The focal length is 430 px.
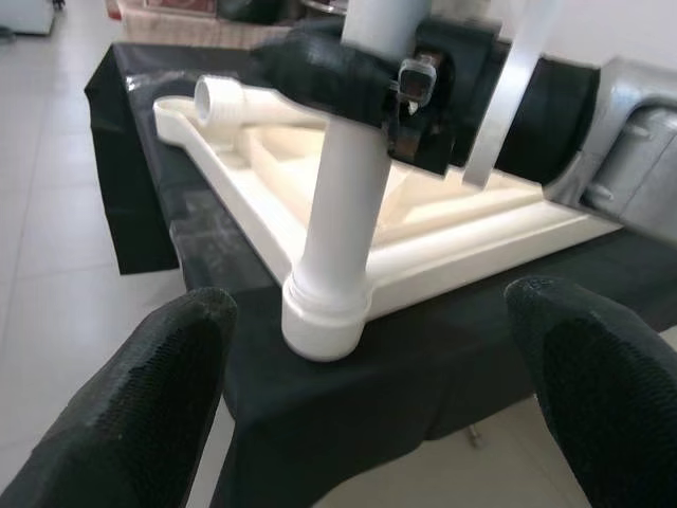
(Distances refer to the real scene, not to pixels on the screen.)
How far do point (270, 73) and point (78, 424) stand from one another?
6.24 inches

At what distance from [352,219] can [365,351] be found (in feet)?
0.34

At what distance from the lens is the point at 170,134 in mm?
458

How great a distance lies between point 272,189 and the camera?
0.41 meters

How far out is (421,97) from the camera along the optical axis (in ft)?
0.50

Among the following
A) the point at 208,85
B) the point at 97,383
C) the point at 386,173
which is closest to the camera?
the point at 97,383

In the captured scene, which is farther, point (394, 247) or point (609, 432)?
point (394, 247)

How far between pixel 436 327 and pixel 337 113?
183mm

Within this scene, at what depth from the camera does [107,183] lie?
2.734 ft

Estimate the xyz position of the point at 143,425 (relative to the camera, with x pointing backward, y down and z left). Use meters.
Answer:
(-0.062, 0.025, 0.029)

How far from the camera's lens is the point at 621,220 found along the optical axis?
152 mm

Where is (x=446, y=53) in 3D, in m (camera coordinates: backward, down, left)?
(-0.153, -0.072, -0.038)

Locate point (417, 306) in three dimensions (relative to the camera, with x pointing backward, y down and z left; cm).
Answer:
(-31.3, 3.8, -5.5)

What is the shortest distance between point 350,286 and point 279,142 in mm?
277

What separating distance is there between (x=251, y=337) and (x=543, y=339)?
0.21m

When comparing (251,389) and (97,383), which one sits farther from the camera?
(251,389)

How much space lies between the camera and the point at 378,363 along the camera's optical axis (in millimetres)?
278

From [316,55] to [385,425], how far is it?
0.23 meters

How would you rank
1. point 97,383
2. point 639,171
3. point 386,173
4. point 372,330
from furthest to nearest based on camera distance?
point 372,330
point 386,173
point 639,171
point 97,383

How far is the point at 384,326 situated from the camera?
0.30 m

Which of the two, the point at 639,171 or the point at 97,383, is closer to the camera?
the point at 97,383

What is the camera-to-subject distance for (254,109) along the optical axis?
432mm

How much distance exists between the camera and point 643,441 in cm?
6.1
